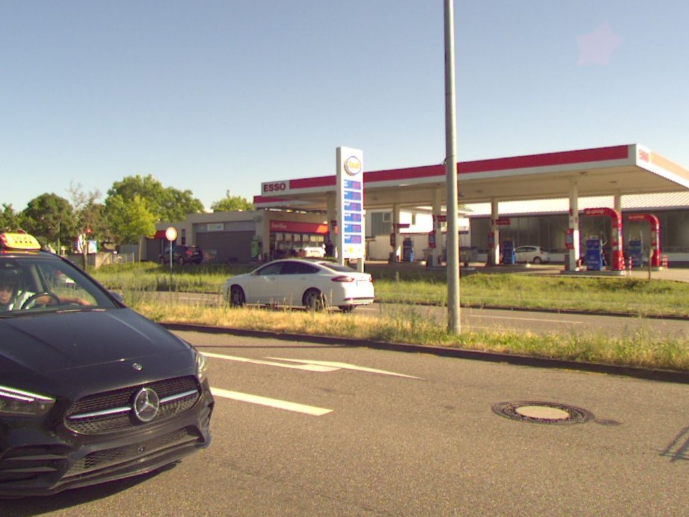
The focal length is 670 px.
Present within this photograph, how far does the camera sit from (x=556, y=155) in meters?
34.3

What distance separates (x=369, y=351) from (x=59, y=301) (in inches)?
196

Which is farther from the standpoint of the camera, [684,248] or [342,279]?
[684,248]

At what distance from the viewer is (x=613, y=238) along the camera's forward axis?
119ft

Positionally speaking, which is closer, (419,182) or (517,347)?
(517,347)

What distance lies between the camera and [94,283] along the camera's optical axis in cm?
534

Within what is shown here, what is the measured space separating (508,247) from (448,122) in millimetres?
39717

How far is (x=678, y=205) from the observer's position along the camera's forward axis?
52.7 meters

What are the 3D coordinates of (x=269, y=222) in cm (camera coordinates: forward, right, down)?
(5465, -620, -290)

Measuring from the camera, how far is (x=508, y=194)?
47235 mm

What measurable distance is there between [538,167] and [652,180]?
9251 millimetres

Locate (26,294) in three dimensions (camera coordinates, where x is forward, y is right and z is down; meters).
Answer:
(5.72, -2.82, 0.32)

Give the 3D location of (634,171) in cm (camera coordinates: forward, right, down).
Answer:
(3544, 1434, -427)

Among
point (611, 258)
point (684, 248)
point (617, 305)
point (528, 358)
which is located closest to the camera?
point (528, 358)

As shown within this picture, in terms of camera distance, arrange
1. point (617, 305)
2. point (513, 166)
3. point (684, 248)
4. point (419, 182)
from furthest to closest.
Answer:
point (684, 248), point (419, 182), point (513, 166), point (617, 305)

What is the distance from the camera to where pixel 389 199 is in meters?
49.2

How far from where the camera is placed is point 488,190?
145ft

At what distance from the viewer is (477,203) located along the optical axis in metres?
53.5

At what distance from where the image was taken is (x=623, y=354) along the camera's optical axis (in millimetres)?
8419

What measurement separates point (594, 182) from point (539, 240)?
1840cm

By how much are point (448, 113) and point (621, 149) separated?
25440 millimetres

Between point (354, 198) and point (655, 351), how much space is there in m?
24.3
